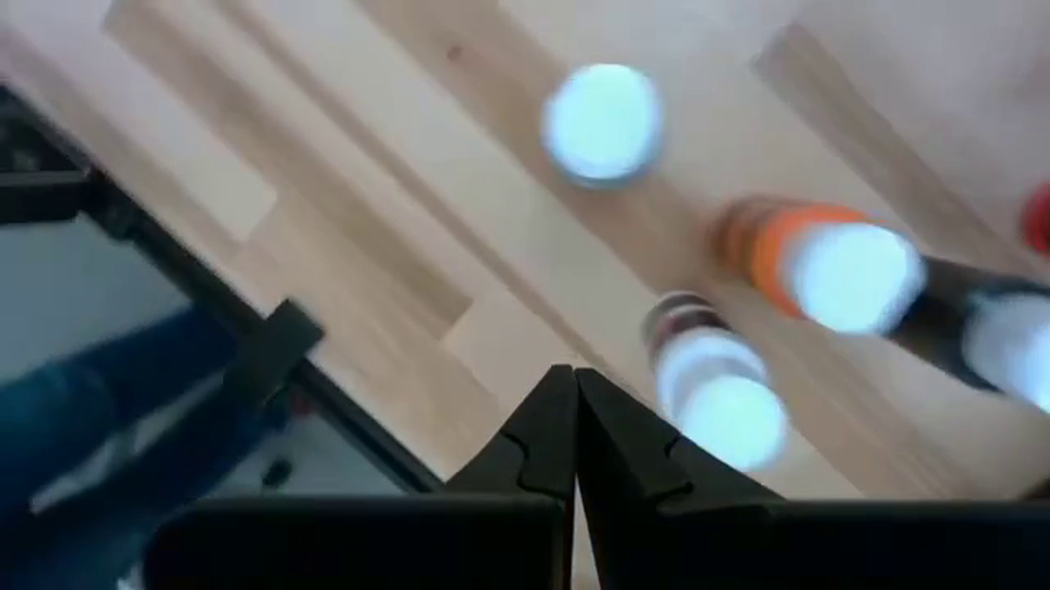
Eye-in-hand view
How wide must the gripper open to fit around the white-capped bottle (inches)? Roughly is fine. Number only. 1
